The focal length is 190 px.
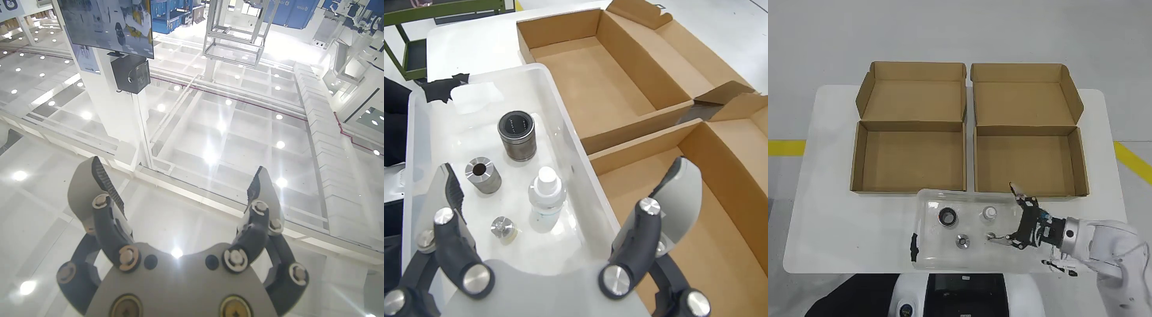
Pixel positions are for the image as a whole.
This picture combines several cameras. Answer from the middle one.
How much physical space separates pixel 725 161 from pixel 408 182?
1.329ft

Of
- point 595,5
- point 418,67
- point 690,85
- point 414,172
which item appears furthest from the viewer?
point 418,67

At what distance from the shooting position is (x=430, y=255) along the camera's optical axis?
7.5cm

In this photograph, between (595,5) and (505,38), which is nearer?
(505,38)

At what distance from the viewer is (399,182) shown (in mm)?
459

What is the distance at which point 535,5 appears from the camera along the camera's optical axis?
1.580 meters

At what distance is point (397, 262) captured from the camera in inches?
17.66

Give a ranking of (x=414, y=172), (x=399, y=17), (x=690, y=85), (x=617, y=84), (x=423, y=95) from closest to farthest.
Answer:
(x=414, y=172) → (x=423, y=95) → (x=690, y=85) → (x=617, y=84) → (x=399, y=17)

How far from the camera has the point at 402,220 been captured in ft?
1.602

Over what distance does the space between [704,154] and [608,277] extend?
12.34 inches

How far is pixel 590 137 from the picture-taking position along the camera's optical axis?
0.262m

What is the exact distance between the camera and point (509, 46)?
1.411 feet

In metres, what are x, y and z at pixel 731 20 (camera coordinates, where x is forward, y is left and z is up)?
(1.874, -1.637, 1.434)

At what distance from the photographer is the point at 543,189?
0.158 meters

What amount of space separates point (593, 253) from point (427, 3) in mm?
1329

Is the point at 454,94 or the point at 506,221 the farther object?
the point at 454,94

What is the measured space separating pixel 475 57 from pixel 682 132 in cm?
46.1

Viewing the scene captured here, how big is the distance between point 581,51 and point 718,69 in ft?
1.084

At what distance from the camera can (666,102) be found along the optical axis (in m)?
0.353

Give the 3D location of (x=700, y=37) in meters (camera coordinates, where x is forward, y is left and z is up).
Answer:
(1.608, -1.087, 1.053)

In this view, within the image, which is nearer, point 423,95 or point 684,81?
point 423,95

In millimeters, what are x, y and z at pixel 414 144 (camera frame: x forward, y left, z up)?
(193, 188, 15)

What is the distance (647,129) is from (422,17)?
112.8 centimetres
